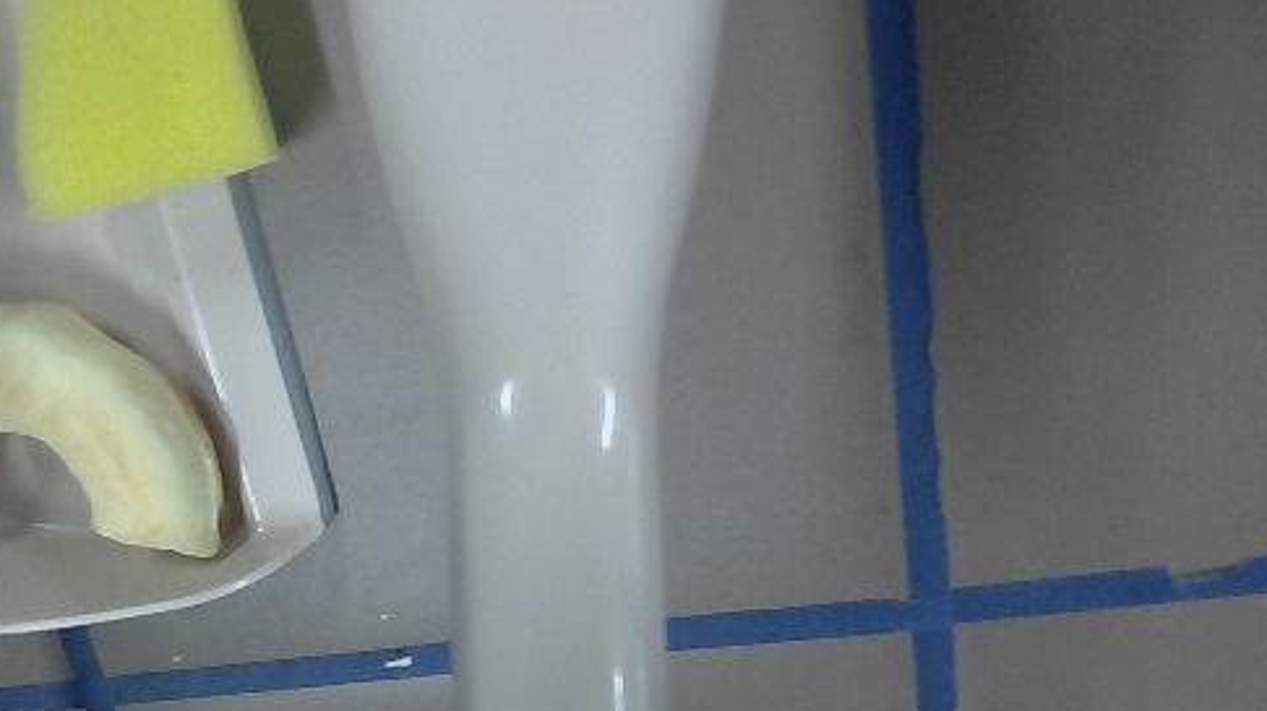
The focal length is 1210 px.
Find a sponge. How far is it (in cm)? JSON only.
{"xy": [139, 82], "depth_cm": 27.0}
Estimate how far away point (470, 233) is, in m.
0.118
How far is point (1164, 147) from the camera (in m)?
0.255
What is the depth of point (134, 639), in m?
0.356
